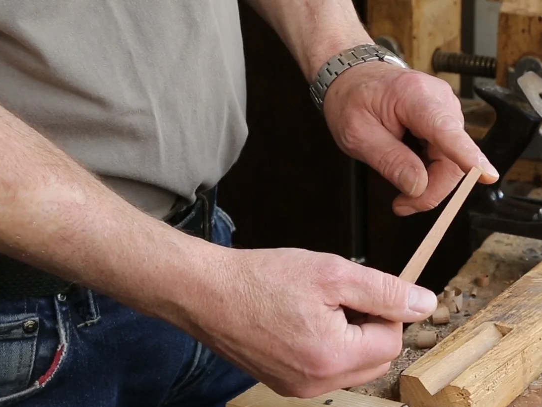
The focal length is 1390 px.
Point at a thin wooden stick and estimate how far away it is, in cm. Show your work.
Position in the image: (439, 228)
Endpoints: (406, 281), (478, 168)
Size in pixels = sqrt((478 - 406)^2 + (281 - 168)^2) = 134 px
Real size ≈ 9.2 cm
Distance from the camera = focal length * real size / size in pixels = 1390 * 9.2 / 134 = 95.4 cm
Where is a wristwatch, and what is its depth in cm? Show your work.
Position in the image: (346, 64)
Endpoints: (309, 86), (388, 48)
Size in pixels = sqrt((388 - 309)^2 + (86 - 48)^2) = 88 px
Real size ≈ 6.8 cm
Distance from the camera = focal length * real size / size in pixels = 1390 * 6.8 / 88 = 107.4 cm
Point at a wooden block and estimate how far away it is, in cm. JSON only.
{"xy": [525, 337], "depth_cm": 100.3}
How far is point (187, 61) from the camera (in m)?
0.990
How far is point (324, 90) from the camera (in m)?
1.087
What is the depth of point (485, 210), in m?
1.224
